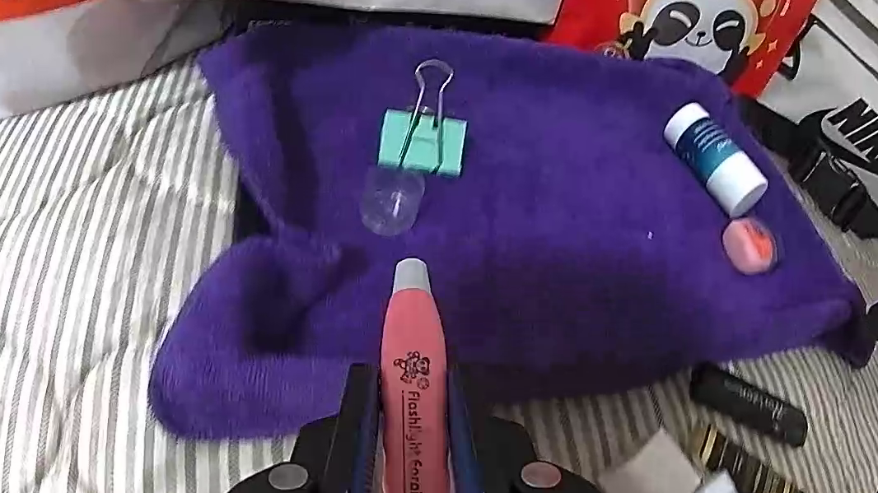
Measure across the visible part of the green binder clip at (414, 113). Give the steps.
Physical span ~ 3.7 cm
Edges: (389, 110), (463, 120)
Apparent span = sqrt((463 - 389)**2 + (120 - 110)**2) = 75 px
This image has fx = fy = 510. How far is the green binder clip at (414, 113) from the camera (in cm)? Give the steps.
Depth = focal length * physical span / apparent span = 510 * 3.7 / 75 = 25.2 cm
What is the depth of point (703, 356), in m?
0.190
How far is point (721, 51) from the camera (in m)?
0.322
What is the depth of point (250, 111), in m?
0.211
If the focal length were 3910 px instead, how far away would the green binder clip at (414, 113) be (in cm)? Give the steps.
Depth = focal length * physical span / apparent span = 3910 * 3.7 / 75 = 192.9 cm
